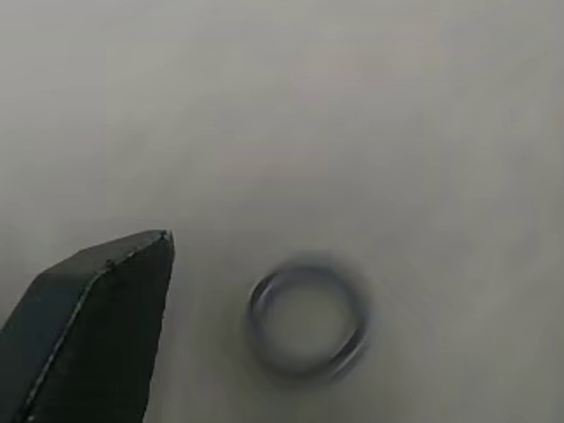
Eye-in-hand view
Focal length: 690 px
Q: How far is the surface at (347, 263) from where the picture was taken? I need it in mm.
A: 115 millimeters
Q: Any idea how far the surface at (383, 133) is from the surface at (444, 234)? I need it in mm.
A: 25 millimeters
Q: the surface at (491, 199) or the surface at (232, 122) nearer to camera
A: the surface at (491, 199)
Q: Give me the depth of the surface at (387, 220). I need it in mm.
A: 118 millimeters
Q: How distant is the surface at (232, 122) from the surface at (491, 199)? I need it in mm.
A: 53 millimeters
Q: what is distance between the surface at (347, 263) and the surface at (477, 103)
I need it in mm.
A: 41 millimeters
